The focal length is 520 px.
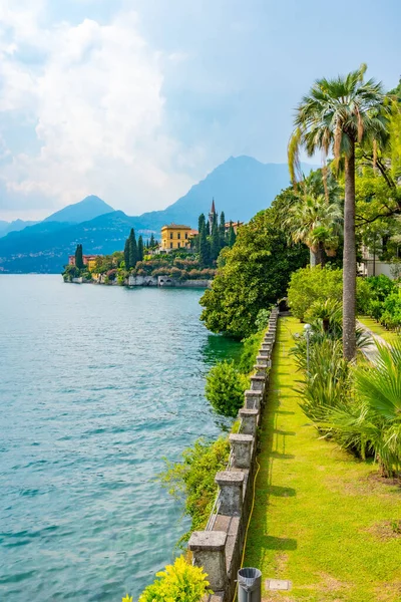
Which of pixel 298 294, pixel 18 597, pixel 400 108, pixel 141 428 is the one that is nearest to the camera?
pixel 18 597

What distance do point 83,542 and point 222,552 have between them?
8.15 meters

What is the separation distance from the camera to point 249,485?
9039 millimetres

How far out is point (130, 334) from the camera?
52.9 meters

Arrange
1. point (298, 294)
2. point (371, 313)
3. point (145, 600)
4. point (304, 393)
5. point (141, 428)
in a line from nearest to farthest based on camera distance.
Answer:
point (145, 600)
point (304, 393)
point (141, 428)
point (298, 294)
point (371, 313)

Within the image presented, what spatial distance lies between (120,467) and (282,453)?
24.7 feet

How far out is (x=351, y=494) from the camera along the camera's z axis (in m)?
9.23

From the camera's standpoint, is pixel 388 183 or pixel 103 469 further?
pixel 388 183

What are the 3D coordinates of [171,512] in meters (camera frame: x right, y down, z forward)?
(-0.76, 5.60, 13.84)

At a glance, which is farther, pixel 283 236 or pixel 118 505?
pixel 283 236

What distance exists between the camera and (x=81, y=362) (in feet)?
122

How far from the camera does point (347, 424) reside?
9391mm

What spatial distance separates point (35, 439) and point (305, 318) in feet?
41.4

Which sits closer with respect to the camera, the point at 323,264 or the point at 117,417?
the point at 117,417

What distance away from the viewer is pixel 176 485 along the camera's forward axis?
49.7ft

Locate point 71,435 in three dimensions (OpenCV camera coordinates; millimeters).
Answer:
(-5127, 5366, 20734)

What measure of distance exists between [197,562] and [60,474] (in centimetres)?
1237

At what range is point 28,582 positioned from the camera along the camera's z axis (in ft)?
37.4

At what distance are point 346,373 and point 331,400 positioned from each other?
63.7 inches

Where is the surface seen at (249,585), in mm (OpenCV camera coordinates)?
(461, 2696, 4941)

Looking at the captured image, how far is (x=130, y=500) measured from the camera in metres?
14.8

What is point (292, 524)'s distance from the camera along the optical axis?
8.25 m

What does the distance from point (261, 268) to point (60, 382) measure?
17.7m
